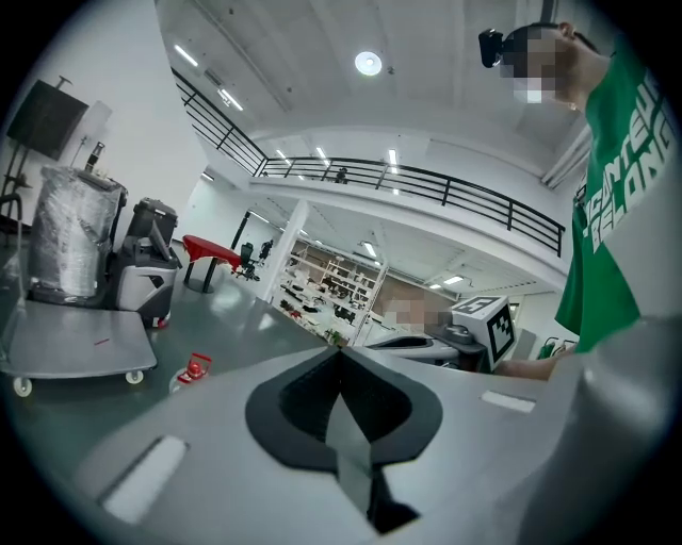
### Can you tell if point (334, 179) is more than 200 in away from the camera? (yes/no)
no

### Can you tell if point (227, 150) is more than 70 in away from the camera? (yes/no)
yes

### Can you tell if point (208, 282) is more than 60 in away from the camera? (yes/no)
yes

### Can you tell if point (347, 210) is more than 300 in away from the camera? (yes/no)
no

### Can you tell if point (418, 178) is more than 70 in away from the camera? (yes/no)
yes

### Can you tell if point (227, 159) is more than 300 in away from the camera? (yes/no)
no

